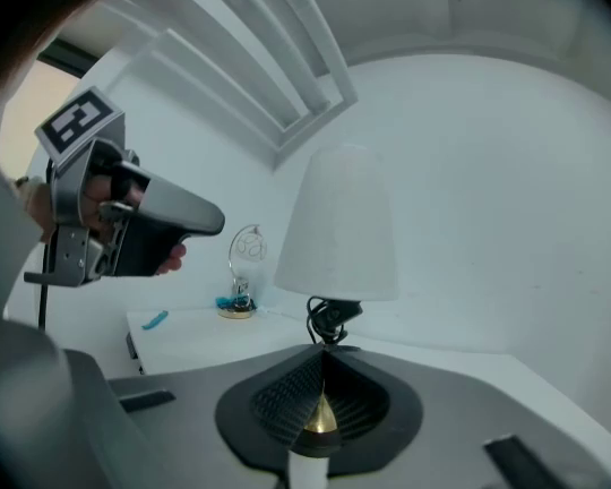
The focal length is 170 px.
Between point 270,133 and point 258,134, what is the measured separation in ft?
0.352

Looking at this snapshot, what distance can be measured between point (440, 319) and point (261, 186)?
1.093 metres

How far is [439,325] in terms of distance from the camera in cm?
46.8

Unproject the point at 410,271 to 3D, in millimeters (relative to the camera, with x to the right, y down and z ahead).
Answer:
(394, 96, 568)

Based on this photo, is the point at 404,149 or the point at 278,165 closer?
the point at 404,149

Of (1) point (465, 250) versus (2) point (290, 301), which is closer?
(1) point (465, 250)

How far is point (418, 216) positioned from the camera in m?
0.588

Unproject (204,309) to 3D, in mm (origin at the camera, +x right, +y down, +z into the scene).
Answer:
(-472, 289, 701)

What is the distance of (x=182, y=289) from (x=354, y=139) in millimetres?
1076

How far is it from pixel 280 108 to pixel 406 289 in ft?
4.173

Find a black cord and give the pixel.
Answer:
(327, 316)

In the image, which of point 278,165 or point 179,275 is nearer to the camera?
point 179,275

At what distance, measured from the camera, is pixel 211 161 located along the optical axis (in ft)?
2.433

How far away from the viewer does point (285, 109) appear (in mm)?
986

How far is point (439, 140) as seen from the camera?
1.902ft

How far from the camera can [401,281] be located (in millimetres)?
577

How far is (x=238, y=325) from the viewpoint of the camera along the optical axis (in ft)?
1.878

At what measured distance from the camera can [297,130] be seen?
1038mm
